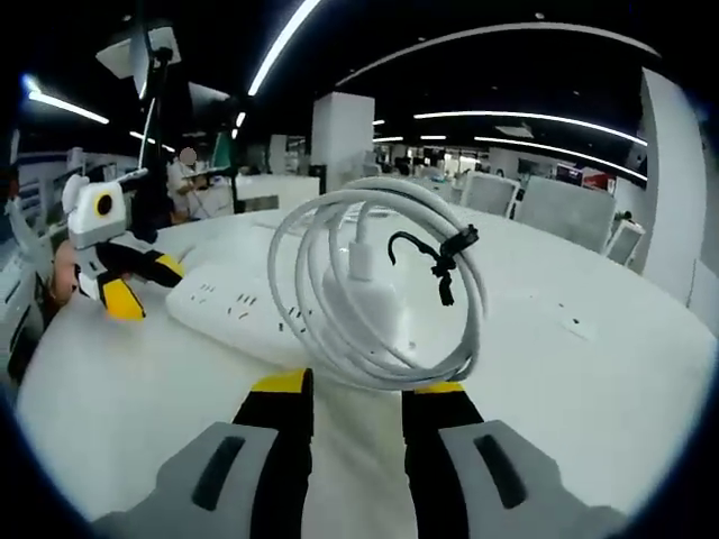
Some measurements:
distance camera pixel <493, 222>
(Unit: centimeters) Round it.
Depth: 63 centimeters.

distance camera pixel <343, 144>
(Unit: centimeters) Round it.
Depth: 426 centimeters.

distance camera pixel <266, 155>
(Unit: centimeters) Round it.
Depth: 486 centimeters.

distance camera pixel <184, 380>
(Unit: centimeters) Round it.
Depth: 12 centimeters.

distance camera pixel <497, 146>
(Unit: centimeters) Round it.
Depth: 404 centimeters.

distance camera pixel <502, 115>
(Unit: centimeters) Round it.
Depth: 315 centimeters.

